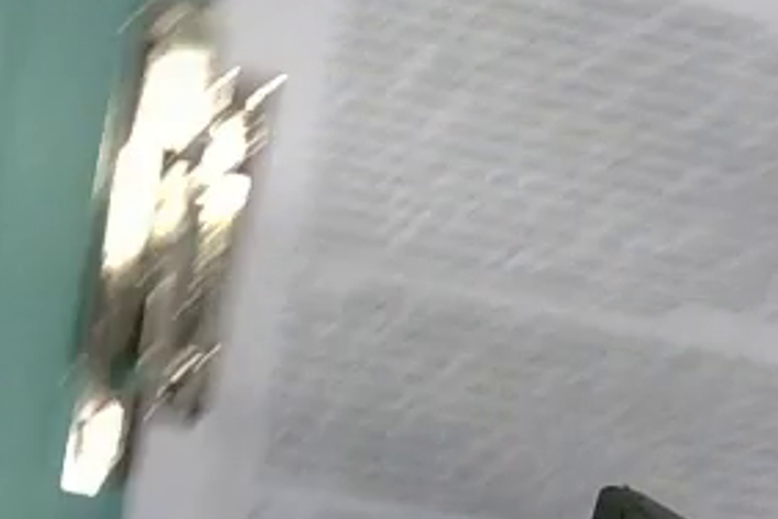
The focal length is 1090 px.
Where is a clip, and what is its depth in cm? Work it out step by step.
Pixel: (183, 144)
Endpoints: (113, 478), (212, 17)
Span in the image = √((212 - 113)² + (478 - 17)²) = 472 px
Real span ≈ 9.7 cm
Depth = focal length · real span / span in the image = 1090 · 9.7 / 472 = 22.4 cm
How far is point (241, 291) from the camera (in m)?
0.226
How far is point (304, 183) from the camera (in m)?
0.227
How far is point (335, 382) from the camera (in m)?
0.230
